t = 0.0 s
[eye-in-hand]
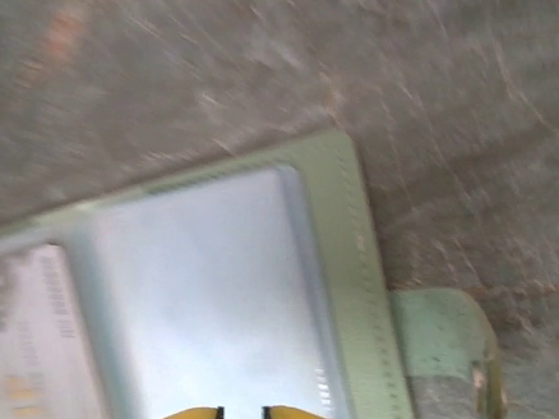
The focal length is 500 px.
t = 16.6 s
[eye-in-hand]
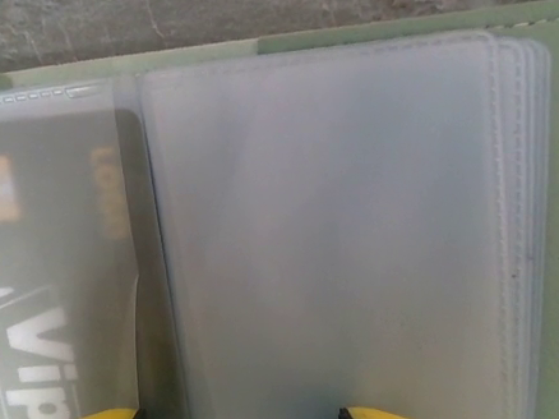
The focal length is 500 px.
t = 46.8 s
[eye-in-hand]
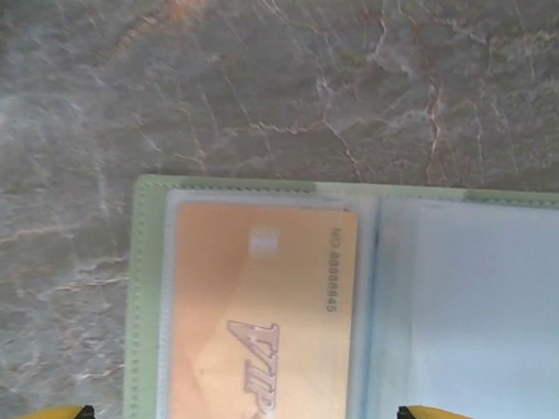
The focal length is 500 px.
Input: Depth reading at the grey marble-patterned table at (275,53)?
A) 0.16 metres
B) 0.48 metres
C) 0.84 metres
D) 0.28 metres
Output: A
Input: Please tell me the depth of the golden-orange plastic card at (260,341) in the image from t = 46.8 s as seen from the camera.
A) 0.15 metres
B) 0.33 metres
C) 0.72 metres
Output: A
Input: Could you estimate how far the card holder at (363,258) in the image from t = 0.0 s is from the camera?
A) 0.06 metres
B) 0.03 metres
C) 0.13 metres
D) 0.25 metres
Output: C
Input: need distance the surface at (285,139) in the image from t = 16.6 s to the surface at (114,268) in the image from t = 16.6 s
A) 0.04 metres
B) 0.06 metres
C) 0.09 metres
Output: A
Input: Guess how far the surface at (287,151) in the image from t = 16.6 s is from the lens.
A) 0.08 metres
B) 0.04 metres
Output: A
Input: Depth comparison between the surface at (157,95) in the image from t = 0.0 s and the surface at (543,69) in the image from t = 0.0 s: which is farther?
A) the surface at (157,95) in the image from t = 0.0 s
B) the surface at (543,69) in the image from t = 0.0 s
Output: A
